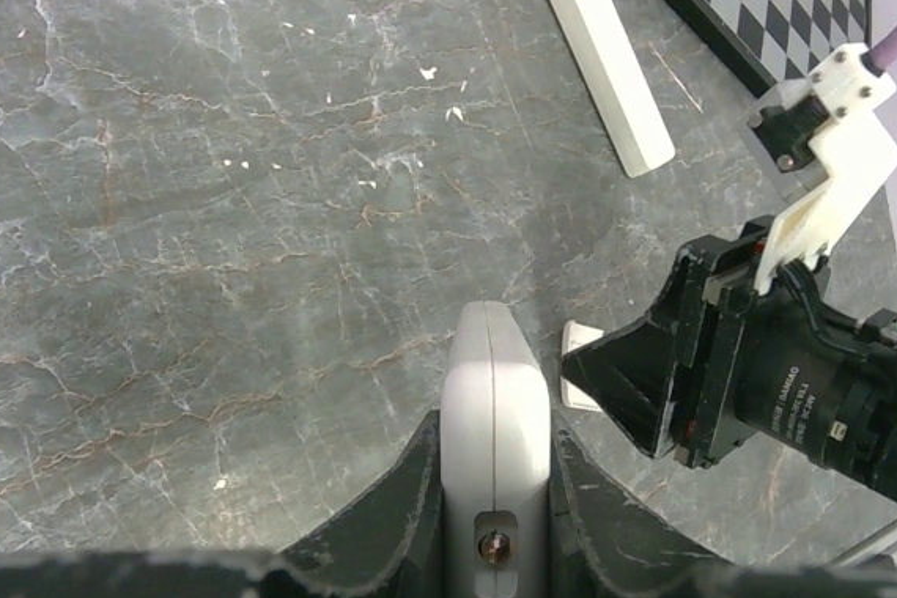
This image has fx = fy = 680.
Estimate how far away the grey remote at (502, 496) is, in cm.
10.7
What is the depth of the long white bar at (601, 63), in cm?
45.3
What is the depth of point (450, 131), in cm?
36.0
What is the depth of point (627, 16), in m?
0.474
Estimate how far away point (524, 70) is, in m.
0.402
